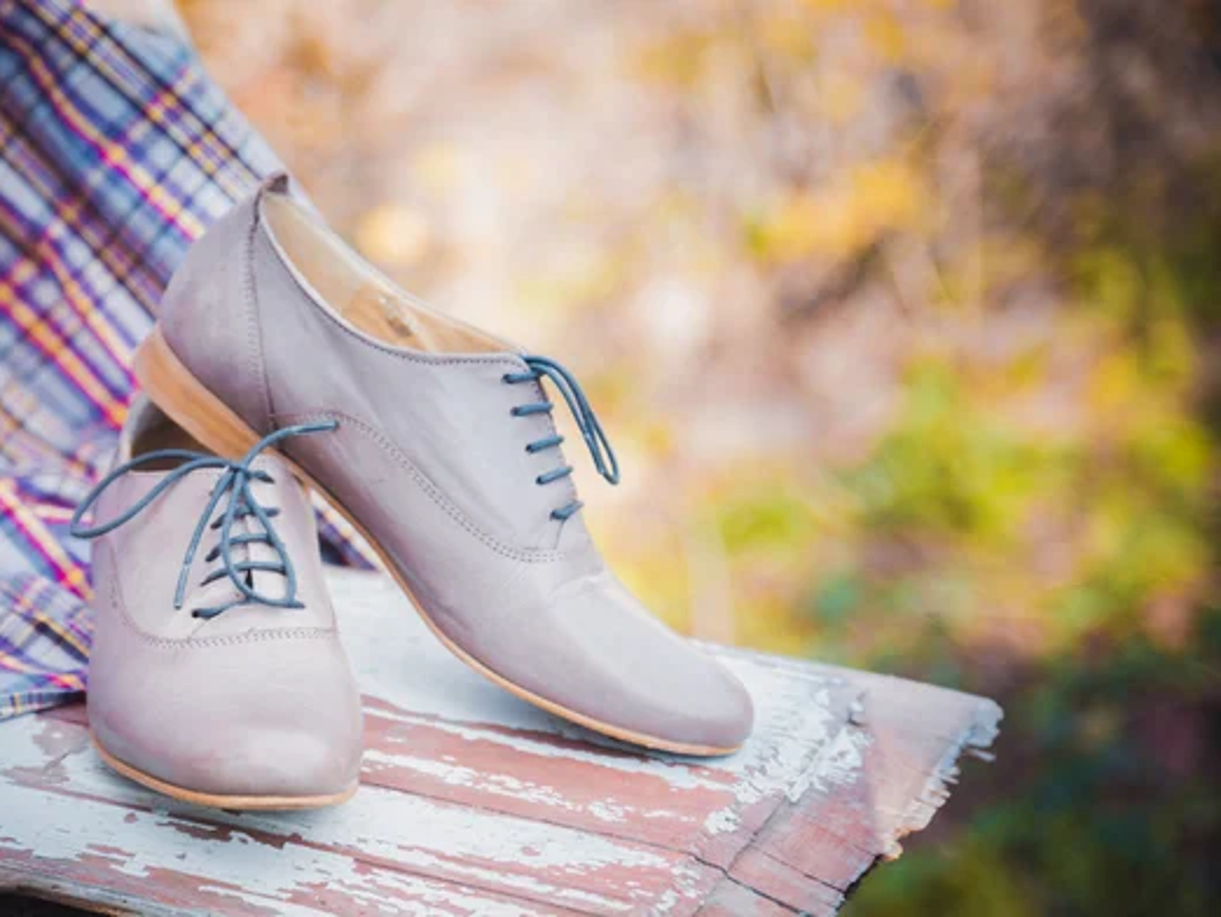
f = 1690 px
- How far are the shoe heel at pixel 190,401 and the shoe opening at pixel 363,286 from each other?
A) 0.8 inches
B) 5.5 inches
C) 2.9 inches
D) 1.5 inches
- C) 2.9 inches
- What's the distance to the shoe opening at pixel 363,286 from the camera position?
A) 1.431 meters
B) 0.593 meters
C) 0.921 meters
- B) 0.593 meters
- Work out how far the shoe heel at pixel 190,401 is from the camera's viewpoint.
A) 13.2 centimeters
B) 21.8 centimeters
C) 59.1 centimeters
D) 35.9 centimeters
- C) 59.1 centimeters
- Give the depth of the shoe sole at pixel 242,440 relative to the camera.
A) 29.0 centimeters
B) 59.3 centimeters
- B) 59.3 centimeters
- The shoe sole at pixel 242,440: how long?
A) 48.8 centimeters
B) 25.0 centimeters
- B) 25.0 centimeters
